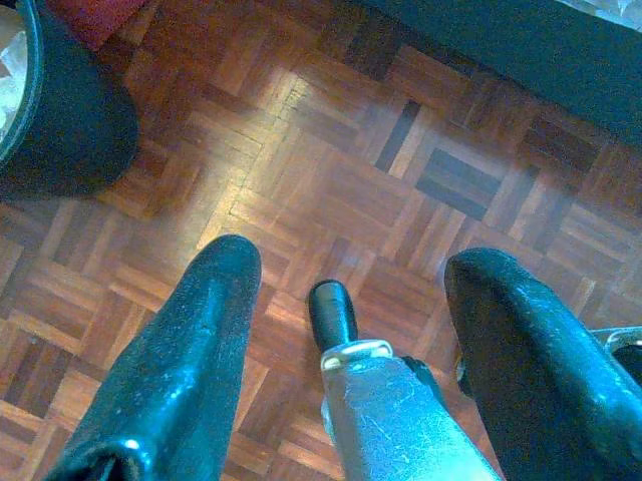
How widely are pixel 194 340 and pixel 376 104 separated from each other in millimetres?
643

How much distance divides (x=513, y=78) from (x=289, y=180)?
0.389m

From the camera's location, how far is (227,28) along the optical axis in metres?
0.637

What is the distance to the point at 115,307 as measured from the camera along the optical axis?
2.114 ft

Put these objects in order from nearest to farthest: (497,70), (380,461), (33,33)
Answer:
(380,461)
(33,33)
(497,70)

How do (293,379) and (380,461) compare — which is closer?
(380,461)

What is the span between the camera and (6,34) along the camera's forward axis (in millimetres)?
475

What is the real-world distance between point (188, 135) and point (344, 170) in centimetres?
25.5

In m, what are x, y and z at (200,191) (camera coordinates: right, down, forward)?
(-0.196, -0.079, 0.643)

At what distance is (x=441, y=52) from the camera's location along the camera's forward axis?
2.127 ft

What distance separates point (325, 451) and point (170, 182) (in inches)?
19.91

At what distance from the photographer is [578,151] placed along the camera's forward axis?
66.5 centimetres

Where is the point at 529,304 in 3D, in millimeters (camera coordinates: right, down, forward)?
(35, 11, 69)

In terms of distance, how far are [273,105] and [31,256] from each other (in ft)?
1.485

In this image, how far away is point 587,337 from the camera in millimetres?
62

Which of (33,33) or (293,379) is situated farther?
(293,379)

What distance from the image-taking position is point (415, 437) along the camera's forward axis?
165mm

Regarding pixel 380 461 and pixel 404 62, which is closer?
pixel 380 461

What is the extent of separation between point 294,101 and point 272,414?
50.8 centimetres

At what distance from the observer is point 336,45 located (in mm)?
643

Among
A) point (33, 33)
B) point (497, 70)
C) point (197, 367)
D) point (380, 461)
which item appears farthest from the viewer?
point (497, 70)

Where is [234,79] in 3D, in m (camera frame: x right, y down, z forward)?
(-0.142, -0.258, 0.640)

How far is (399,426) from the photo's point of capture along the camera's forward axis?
0.577 ft
